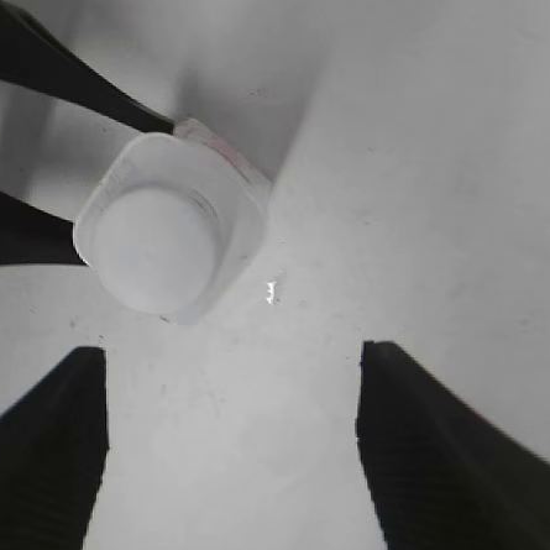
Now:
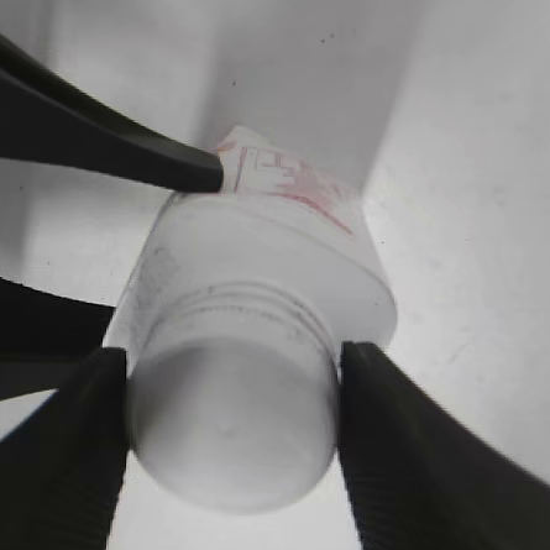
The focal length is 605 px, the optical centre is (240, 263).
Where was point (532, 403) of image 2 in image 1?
hidden
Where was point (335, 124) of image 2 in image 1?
[263, 139]
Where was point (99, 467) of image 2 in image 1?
on the gripper
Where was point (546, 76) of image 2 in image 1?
[406, 123]
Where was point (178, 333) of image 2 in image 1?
[130, 189]
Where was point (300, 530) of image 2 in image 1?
[206, 471]
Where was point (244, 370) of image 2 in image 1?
[165, 209]
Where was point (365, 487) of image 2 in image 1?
on the gripper
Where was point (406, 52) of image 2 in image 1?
[314, 96]
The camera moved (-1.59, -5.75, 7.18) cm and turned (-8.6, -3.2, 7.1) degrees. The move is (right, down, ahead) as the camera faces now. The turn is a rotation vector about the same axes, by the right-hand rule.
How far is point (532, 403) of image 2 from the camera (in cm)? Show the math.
In image 1: hidden, so can't triangulate
Depth ≈ 23.9 cm
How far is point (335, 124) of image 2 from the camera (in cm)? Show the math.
In image 1: (263, 139)
Lens distortion: small
Without the rotation = (263, 139) rotated by (8.6, 3.2, -7.1) degrees = (277, 36)
Shift in y = 36 - 124 = -88 px
Pixels from centre = 36 - 263 = -227 px
Depth = (focal length × move down - pixels from centre × move ahead) / shift = (605 × (-5.75) - (-227) × 7.18) / (-88) = (-3478.75 - (-1629.86)) / (-88) = -1848.89 / (-88) = 21.0 cm
